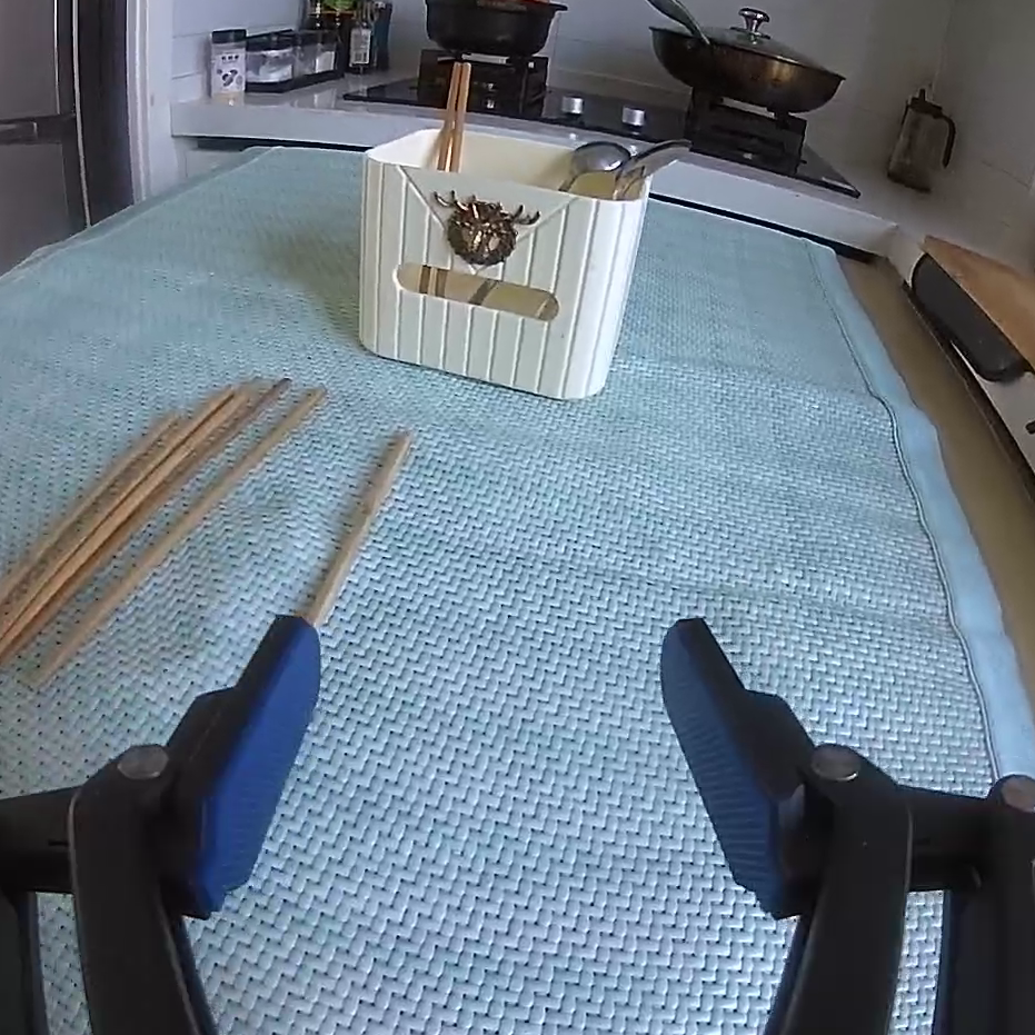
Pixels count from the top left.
Operator: Which side of the cutting board @ 1032,315 is the chopstick @ 297,415 on in the image, left or right?
Robot: left
Operator: Find the chopstick @ 297,415 in the image. Is the cream utensil holder @ 531,320 to the right or left of it?
Robot: right
Operator: With the gripper camera view in mind, would the cream utensil holder @ 531,320 be narrower than 10 inches?
Robot: yes
